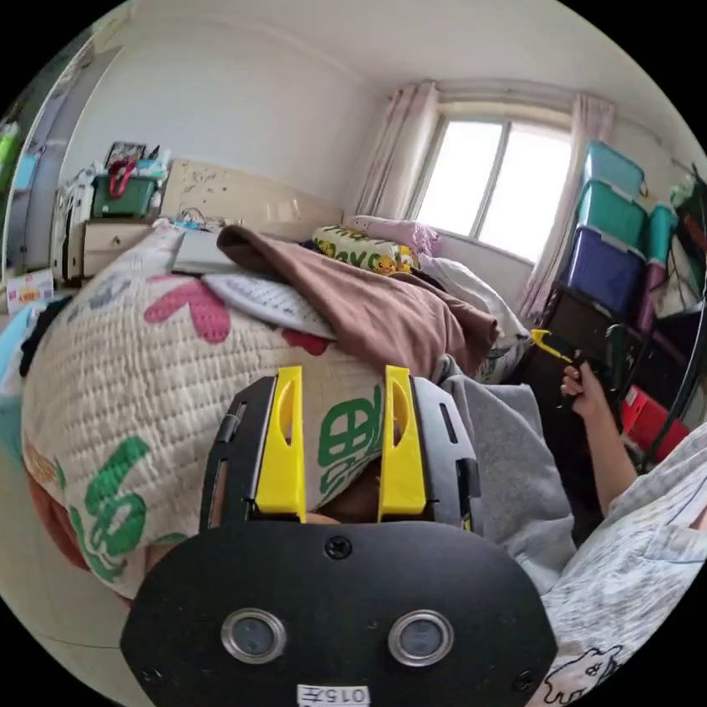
The camera sees pixel <461, 196> at a depth of 2.17 m.
The distance between the lens and pixel <220, 193> is 1.87 m.
Given pixel <414, 238> and pixel <286, 224>, the farther one from the lens is pixel <286, 224>.
The distance from pixel <461, 196> to pixel <536, 284> is 1.41 m.
Comparing how far pixel <536, 284> and pixel <421, 187> are from the camera, the nearer is pixel <536, 284>.
Pixel <286, 224> lies at a distance from pixel <421, 187> of about 1.70 m.
The camera is separated from pixel <388, 160> by 2.34 m.
